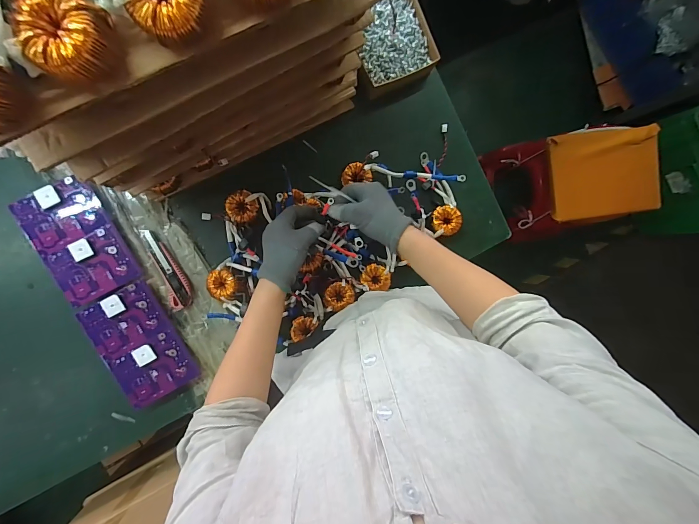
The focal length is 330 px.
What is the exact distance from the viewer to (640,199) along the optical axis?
907 mm

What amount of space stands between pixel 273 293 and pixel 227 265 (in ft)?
0.548

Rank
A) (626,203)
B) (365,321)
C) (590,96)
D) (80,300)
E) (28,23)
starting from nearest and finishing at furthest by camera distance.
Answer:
(28,23) < (365,321) < (80,300) < (626,203) < (590,96)

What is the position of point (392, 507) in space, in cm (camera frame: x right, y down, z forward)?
(2.8, 16.3, 21.9)

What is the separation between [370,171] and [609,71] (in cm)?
133.9

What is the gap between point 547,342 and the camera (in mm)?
349

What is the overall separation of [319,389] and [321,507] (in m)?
0.105

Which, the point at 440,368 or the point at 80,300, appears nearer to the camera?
the point at 440,368

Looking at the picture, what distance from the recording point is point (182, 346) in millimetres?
600

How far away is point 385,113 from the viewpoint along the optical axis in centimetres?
63.9

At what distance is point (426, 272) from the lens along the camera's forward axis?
456 millimetres

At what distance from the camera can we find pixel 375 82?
59.7 centimetres

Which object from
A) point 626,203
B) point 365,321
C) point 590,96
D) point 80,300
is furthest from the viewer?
point 590,96

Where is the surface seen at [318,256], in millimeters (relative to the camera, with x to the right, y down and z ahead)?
(-53, -9, 567)

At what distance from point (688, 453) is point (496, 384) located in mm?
117

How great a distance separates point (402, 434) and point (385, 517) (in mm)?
62

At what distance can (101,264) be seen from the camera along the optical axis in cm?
56.6

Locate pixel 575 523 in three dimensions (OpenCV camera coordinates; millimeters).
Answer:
(131, 152, 191)

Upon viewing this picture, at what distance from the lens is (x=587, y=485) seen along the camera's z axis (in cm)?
20.7

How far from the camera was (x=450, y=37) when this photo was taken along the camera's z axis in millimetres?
1463

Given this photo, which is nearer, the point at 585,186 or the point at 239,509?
the point at 239,509

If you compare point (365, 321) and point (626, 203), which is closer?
point (365, 321)

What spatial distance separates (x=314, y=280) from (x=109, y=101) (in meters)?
0.384
